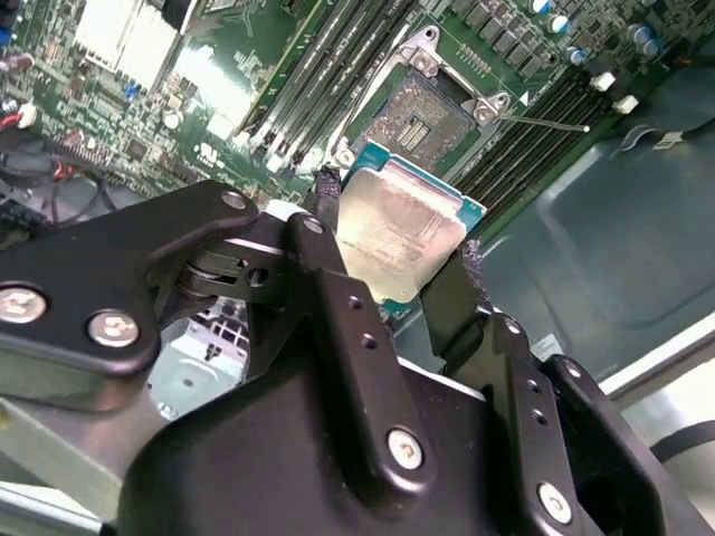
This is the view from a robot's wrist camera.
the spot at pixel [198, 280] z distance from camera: 10 cm.
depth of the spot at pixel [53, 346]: 5 cm.
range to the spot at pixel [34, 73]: 25 cm.
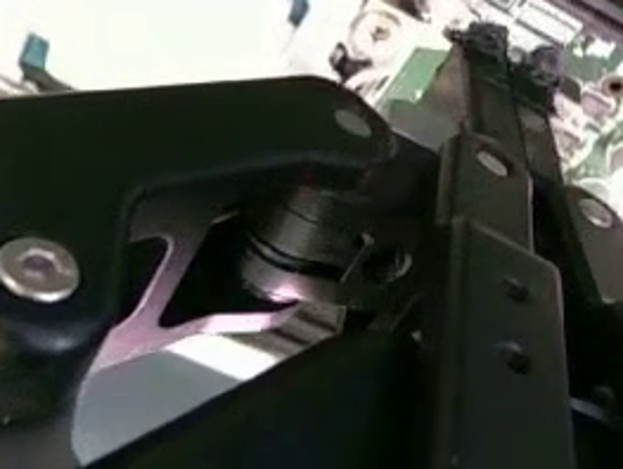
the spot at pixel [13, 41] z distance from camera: 18 cm.
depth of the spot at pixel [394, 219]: 11 cm.
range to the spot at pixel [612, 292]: 10 cm.
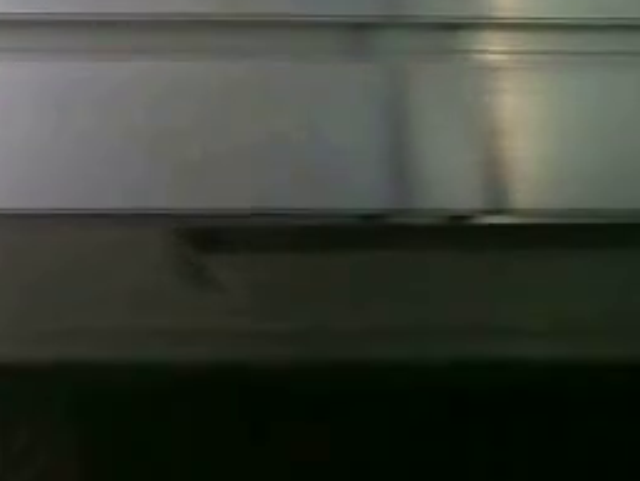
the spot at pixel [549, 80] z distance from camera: 22 cm.
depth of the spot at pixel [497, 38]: 22 cm.
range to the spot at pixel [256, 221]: 21 cm.
